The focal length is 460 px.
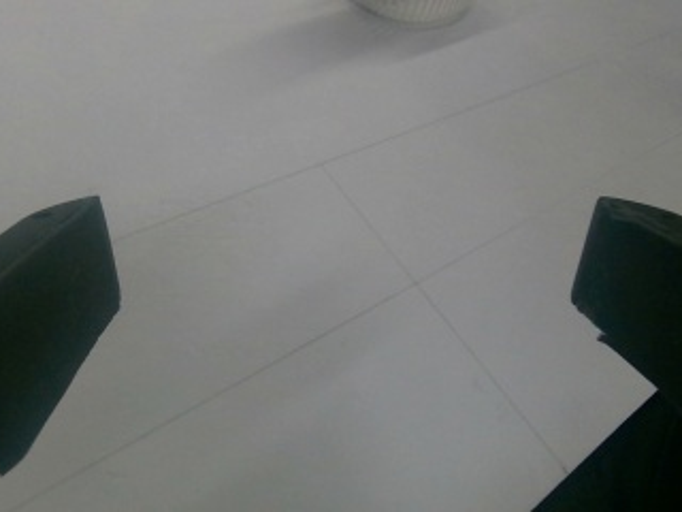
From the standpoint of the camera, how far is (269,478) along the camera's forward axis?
0.18m

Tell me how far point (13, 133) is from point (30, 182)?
3.9 centimetres

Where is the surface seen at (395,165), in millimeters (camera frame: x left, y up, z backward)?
(-33, 57, -291)

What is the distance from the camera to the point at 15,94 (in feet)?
0.85

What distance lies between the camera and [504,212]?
11.31 inches

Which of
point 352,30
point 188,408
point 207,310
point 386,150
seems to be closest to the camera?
point 188,408

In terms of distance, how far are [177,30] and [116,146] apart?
4.70 inches

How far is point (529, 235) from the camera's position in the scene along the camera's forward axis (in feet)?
0.92

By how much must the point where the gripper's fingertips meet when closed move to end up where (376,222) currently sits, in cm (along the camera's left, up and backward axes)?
(-2.1, 1.4, -15.4)

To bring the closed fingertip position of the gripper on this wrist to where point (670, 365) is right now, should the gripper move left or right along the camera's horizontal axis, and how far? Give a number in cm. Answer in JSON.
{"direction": "right", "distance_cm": 5.2}

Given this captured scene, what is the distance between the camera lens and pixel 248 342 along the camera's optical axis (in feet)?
0.68

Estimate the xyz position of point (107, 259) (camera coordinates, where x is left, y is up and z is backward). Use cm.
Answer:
(4.2, -0.1, -8.1)

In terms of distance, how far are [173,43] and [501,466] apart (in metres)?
0.32

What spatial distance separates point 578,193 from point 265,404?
0.24 meters

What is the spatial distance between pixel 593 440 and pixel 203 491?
0.17 metres

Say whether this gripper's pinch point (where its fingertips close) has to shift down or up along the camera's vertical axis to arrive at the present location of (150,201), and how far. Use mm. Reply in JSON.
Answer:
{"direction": "up", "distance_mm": 24}

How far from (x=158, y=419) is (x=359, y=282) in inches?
4.43

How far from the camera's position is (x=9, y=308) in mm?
58

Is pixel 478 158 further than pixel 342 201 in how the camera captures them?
Yes

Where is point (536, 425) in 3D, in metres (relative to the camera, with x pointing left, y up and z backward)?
(-0.089, -0.078, -0.216)

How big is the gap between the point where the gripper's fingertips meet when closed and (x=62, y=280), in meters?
0.06

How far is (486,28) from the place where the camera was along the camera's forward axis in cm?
40.4

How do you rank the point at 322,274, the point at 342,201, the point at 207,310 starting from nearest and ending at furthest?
the point at 207,310 → the point at 322,274 → the point at 342,201

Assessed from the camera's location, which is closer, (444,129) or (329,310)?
(329,310)

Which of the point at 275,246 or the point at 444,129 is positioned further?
the point at 444,129

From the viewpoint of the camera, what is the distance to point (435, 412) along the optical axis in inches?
8.24

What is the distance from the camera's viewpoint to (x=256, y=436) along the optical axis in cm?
18.7
